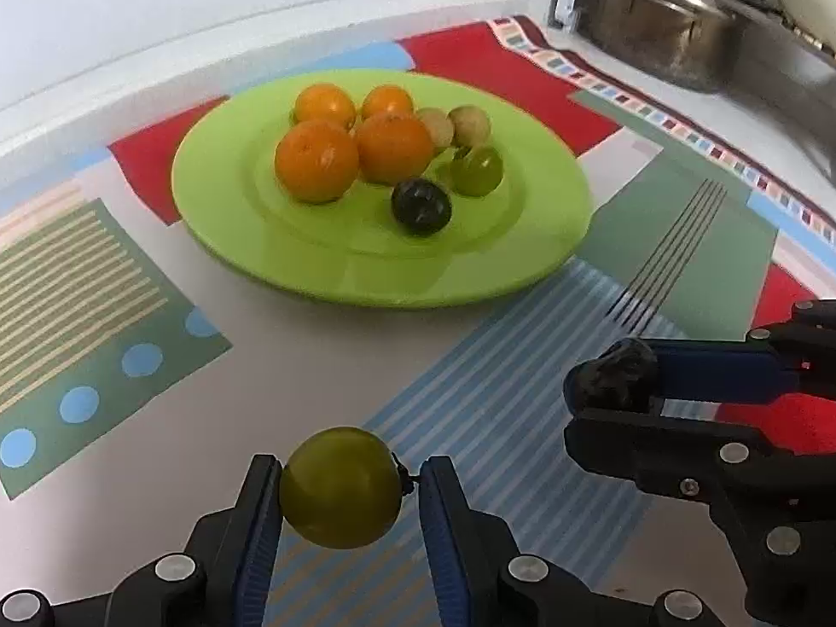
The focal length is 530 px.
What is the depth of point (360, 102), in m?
0.306
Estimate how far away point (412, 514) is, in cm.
16.0
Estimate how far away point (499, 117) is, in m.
0.298
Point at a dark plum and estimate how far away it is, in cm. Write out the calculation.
Pixel: (421, 203)
Opposite edges: (408, 181), (434, 233)
Apparent size = sqrt((434 - 408)^2 + (233 - 181)^2) = 58 px
Real size ≈ 2.6 cm
Distance from the camera = focal length * real size / apparent size = 530 * 2.6 / 58 = 23.8 cm
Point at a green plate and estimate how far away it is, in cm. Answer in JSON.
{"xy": [528, 263], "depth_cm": 21.2}
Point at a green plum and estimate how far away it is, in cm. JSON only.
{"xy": [342, 486], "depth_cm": 10.6}
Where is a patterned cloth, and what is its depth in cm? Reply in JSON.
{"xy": [59, 305], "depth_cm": 20.9}
